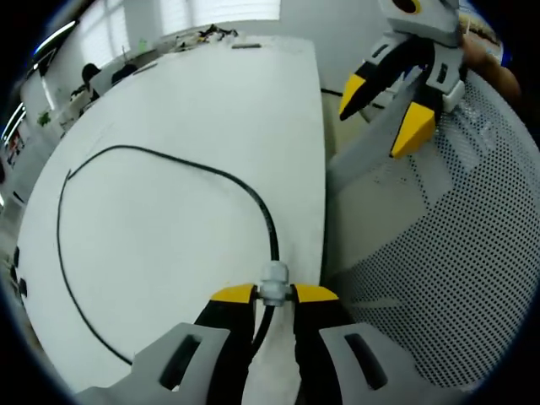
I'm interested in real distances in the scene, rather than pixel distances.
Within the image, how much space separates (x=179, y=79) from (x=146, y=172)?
44.1 centimetres

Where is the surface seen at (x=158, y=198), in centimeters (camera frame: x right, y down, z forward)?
(-15.6, -0.8, 20.7)

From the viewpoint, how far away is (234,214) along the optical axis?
0.665ft

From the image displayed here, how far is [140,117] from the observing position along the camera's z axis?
12.39 inches

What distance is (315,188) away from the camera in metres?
0.23

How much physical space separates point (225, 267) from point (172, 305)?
0.08m

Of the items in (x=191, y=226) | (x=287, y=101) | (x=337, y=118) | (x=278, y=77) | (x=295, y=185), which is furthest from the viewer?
(x=337, y=118)

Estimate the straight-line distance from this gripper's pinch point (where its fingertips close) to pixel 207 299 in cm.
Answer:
8.8

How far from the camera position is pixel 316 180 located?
0.23m

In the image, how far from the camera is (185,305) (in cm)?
14.7

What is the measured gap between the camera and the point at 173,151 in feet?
0.82

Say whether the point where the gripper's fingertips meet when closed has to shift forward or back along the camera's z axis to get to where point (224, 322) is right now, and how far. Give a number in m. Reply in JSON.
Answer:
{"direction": "back", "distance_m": 0.053}

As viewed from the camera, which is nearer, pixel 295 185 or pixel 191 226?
pixel 191 226

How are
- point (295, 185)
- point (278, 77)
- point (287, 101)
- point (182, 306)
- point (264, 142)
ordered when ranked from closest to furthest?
point (182, 306), point (295, 185), point (264, 142), point (287, 101), point (278, 77)

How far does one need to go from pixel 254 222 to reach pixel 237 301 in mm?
121

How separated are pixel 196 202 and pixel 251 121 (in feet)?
0.58

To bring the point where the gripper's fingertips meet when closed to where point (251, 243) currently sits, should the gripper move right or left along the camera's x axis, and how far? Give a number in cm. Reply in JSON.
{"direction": "left", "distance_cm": 2.6}

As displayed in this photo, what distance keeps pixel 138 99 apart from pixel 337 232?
654mm

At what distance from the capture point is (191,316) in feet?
0.47

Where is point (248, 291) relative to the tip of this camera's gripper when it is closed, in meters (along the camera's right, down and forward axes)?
(-0.018, -0.007, -0.019)

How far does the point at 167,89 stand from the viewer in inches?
15.44

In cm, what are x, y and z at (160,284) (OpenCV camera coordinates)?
(-12.4, 8.9, 15.5)

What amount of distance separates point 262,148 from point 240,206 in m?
0.10

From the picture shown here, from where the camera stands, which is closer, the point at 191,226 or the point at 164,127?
the point at 191,226

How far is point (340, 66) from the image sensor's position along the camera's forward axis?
152.0 cm

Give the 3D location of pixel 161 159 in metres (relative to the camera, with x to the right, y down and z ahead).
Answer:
(-0.180, -0.074, 0.243)
